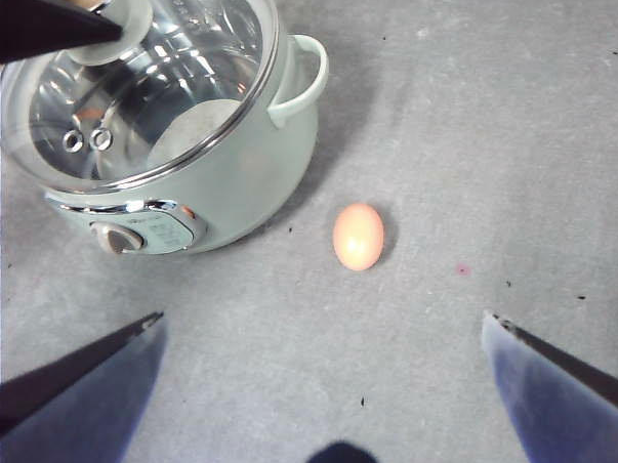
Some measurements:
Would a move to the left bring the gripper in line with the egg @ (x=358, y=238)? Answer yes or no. no
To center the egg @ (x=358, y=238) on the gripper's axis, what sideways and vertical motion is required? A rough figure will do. 0.02 meters right, then 0.06 meters down
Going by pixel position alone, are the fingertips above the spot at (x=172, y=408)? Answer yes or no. yes
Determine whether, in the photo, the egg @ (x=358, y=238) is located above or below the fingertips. above
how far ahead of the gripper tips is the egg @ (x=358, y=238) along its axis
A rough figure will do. approximately 0.23 meters
